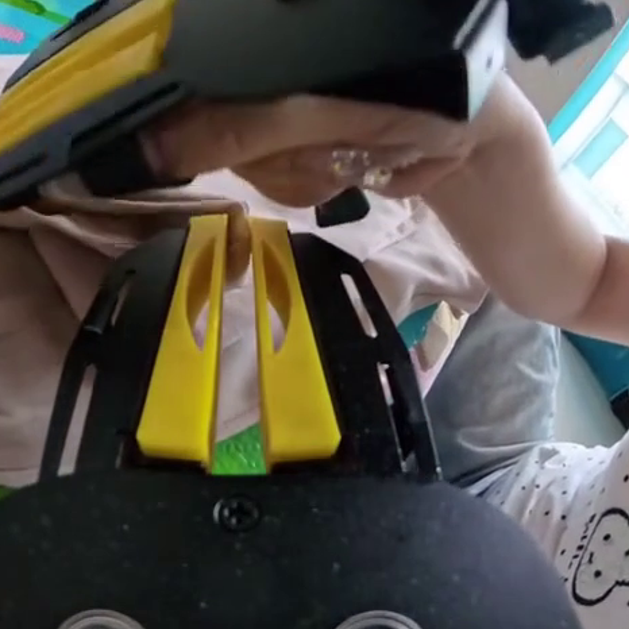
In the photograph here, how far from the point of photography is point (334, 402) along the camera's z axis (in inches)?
2.97

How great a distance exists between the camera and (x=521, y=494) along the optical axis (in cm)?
44.5

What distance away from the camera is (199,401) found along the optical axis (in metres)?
0.072

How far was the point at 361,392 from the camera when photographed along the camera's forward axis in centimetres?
7.8

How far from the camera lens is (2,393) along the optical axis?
0.394 ft

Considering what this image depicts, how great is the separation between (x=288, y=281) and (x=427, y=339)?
0.809 ft

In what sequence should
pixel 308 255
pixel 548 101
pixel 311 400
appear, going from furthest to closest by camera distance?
pixel 548 101
pixel 308 255
pixel 311 400

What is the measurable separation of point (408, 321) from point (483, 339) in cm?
36.8

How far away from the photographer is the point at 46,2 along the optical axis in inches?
11.66

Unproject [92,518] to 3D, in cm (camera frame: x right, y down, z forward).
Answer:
(-3.1, 3.3, 4.9)

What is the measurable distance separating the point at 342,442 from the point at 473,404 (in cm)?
60.9

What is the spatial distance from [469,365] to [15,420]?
623 millimetres

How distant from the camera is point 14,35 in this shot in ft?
0.793

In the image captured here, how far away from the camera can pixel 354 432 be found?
0.072 meters

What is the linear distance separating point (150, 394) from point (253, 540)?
3.5cm

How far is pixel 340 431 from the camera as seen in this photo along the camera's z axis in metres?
0.072

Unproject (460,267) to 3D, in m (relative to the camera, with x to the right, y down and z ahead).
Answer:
(0.128, -0.035, 0.324)

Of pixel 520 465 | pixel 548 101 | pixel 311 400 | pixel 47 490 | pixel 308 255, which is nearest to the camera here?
pixel 47 490

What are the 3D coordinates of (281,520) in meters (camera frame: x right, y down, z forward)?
(-0.004, 0.031, 0.054)

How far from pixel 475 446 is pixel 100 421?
63.3cm

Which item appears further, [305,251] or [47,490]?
[305,251]

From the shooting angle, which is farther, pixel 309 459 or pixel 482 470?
pixel 482 470
